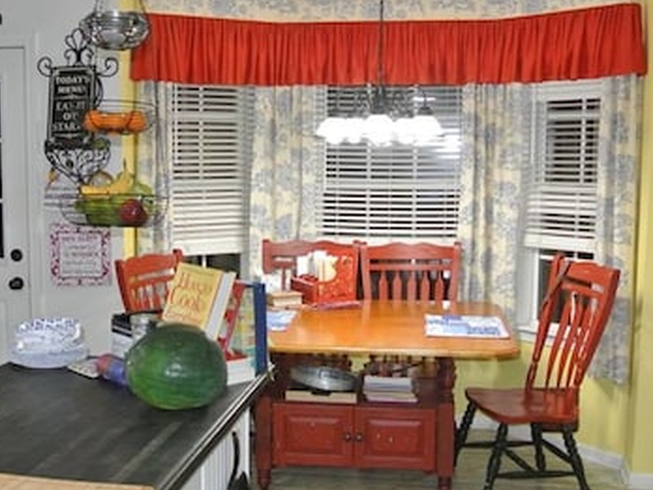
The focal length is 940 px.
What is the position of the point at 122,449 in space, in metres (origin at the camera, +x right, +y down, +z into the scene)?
(-0.40, 0.40, 1.84)

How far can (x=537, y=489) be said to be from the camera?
4260 mm

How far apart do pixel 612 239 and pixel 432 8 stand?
1491mm

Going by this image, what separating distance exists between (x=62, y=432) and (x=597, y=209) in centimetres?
321

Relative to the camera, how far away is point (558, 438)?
500 cm

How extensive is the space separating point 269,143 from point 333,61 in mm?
553

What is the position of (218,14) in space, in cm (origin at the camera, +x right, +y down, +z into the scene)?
(-55, -117, 479)

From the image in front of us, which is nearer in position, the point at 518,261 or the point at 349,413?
the point at 349,413

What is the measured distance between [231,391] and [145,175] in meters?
2.54

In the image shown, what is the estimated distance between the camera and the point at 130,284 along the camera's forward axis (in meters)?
4.10

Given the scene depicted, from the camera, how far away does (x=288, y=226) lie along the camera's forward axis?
16.8 ft

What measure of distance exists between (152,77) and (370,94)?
3.53 ft

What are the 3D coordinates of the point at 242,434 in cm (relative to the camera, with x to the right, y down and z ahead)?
(-21, 47, 233)

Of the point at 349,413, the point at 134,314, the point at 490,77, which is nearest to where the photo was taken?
the point at 134,314

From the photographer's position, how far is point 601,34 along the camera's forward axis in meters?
4.46

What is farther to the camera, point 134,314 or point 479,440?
point 479,440

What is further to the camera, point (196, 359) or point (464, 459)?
point (464, 459)

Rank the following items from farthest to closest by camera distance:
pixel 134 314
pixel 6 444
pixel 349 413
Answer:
1. pixel 349 413
2. pixel 134 314
3. pixel 6 444

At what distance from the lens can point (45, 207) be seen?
4.68 meters

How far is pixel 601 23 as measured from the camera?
14.6 ft

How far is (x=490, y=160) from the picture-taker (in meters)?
5.00

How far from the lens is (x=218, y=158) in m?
5.08

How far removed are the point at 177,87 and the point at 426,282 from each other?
1.65 m
